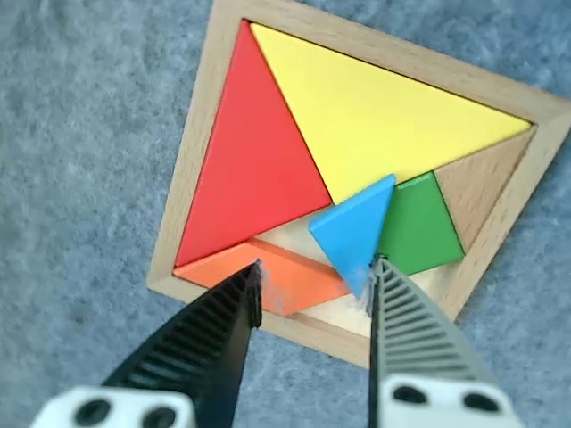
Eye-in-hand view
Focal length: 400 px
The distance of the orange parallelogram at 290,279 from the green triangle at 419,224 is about fifty-one millimetres.
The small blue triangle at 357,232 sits one hundred thirty-six millimetres from the camera.
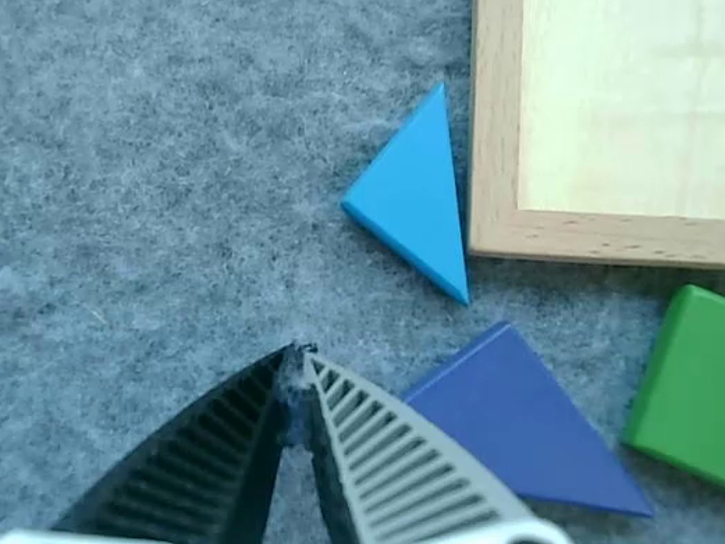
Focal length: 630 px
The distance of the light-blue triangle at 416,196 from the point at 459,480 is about fifty-nine millimetres.
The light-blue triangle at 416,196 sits one hundred twenty-eight millimetres from the camera.
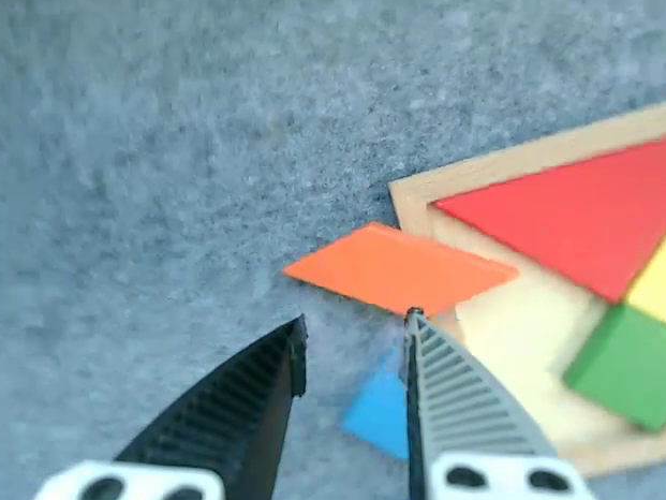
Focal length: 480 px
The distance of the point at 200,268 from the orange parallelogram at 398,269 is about sixty-nine millimetres.
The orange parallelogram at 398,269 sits one hundred fifty-two millimetres from the camera.
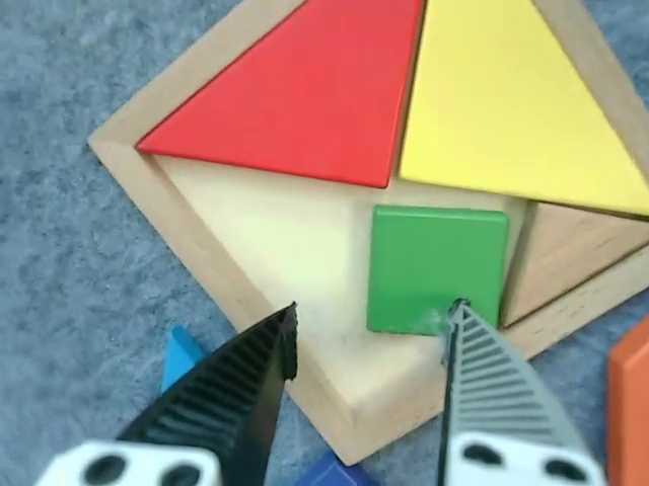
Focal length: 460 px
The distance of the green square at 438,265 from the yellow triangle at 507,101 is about forty-three millimetres.
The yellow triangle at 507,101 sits one hundred nine millimetres from the camera.
